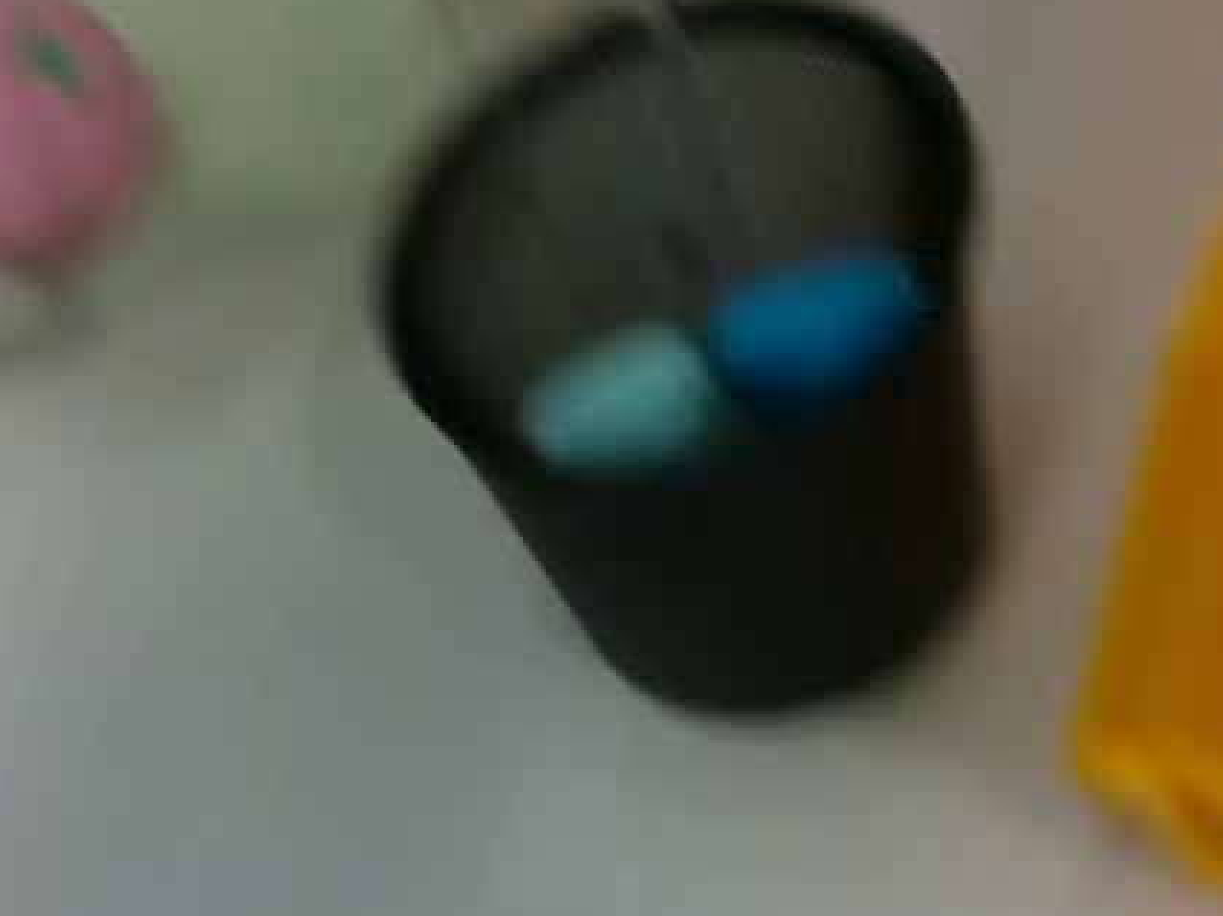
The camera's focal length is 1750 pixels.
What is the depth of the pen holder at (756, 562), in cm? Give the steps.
Actual size ≈ 8.3 cm
Opposite edges: (393, 359), (968, 339)
Size in pixels = √((968 - 393)² + (359 - 339)²) = 575 px
Distance = focal length × actual size / size in pixels = 1750 × 8.3 / 575 = 25.3 cm
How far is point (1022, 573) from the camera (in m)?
0.31
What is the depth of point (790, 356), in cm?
26.6
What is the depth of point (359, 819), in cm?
33.3
